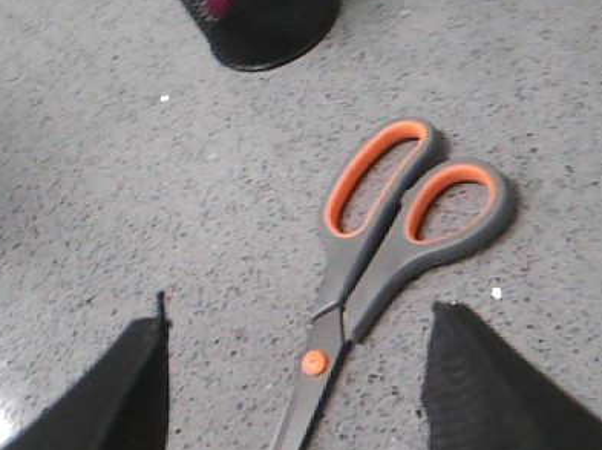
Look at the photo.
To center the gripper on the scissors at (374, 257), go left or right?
Right, no doubt.
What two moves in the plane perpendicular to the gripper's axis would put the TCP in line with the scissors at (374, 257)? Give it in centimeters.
Move the gripper 3.3 centimeters to the right and 7.6 centimeters down.
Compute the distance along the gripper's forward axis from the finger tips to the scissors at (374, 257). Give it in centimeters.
The scissors at (374, 257): 17.9 centimeters.
